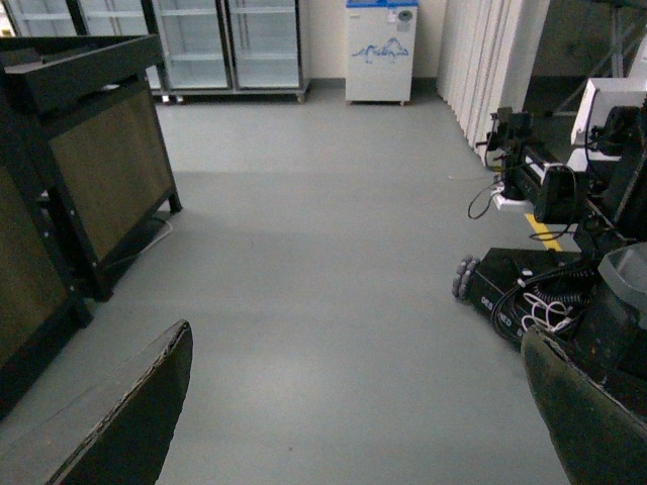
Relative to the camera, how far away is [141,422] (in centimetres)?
7.6

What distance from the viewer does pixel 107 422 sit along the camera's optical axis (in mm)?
67

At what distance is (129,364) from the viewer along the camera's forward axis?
8.1 cm

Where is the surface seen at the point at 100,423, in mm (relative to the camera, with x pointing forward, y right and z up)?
(66, -37, -29)

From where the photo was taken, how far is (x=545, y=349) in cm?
8.9

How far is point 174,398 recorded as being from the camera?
8.9 centimetres

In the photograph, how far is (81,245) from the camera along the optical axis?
1183mm

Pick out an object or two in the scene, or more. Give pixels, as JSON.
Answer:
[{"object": "fridges", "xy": [226, 44]}]

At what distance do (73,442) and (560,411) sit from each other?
3.63 inches

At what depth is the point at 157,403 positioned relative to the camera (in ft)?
0.27

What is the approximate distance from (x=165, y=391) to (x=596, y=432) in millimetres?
86

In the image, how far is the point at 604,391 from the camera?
0.241 ft

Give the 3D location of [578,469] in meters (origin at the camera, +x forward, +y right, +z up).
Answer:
(0.080, 0.051, -0.045)
